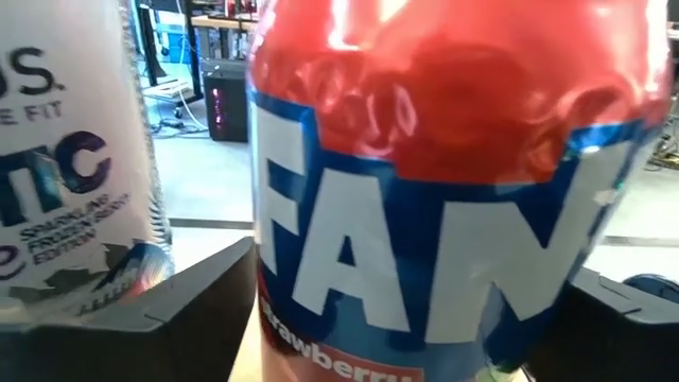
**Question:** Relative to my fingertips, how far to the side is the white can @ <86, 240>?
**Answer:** 6.5 centimetres to the left, approximately.

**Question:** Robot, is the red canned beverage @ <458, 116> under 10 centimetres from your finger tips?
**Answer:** yes

